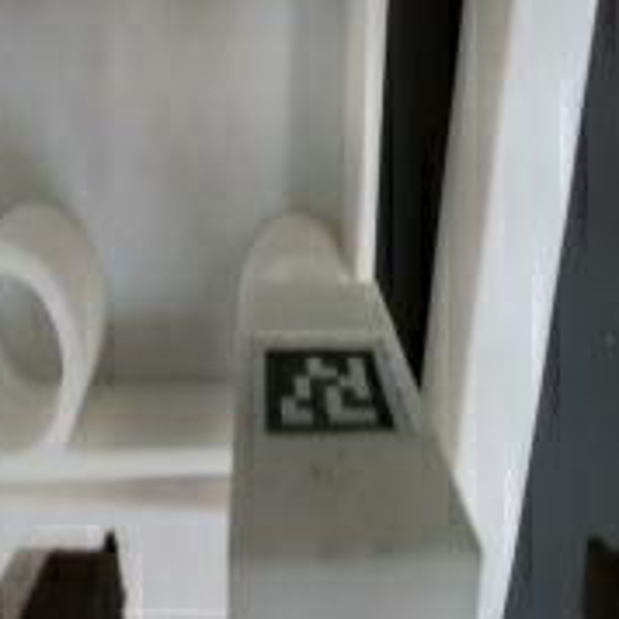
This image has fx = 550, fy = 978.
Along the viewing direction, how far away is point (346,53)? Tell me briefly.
Around 5.8 in.
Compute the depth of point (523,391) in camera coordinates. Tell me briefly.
Close to 5.5 in.
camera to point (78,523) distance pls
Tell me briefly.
Somewhere near 5.2 in.
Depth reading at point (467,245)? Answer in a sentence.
I'd estimate 5.2 in.
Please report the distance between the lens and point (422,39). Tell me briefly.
Looks like 5.9 in.
